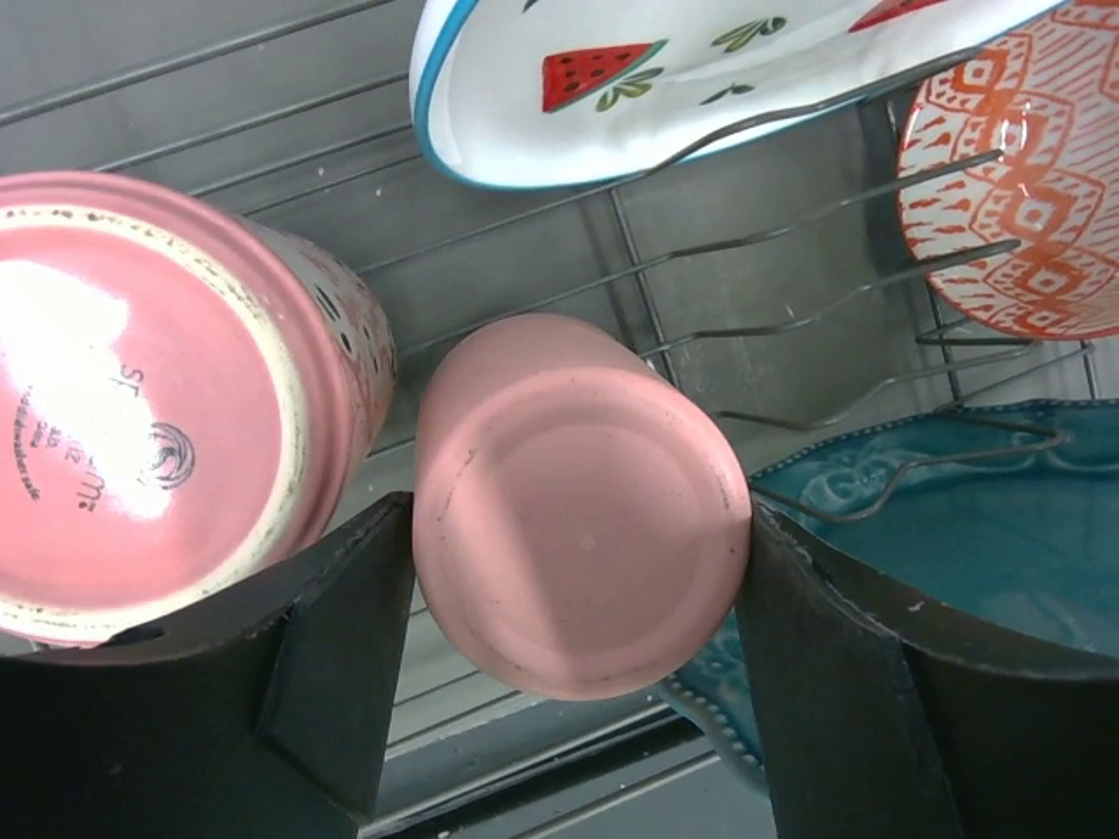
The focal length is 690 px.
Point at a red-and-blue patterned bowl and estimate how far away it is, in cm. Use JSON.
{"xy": [1025, 194], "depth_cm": 24.1}
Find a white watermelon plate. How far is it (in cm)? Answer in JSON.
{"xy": [701, 70], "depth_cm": 19.7}
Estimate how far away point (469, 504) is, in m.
0.118
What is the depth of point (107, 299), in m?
0.113
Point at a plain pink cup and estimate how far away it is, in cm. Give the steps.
Pixel: (579, 507)
Edges: (415, 502), (751, 512)
Apparent size = sqrt((751 - 415)**2 + (512 - 502)**2) = 336 px
True size ~ 6.0 cm
Depth = focal length * true size / apparent size = 690 * 6.0 / 336 = 12.3 cm
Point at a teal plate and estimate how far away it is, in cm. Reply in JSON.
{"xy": [945, 526], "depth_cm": 21.9}
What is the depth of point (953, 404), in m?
0.274
